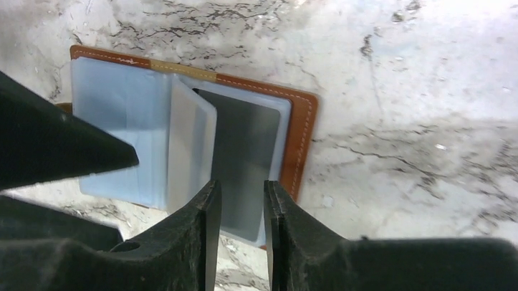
Projected onto the approach axis, the distance from the fingertips to the wallet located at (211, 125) comes to 39mm.
The wallet lies to the gripper's left.
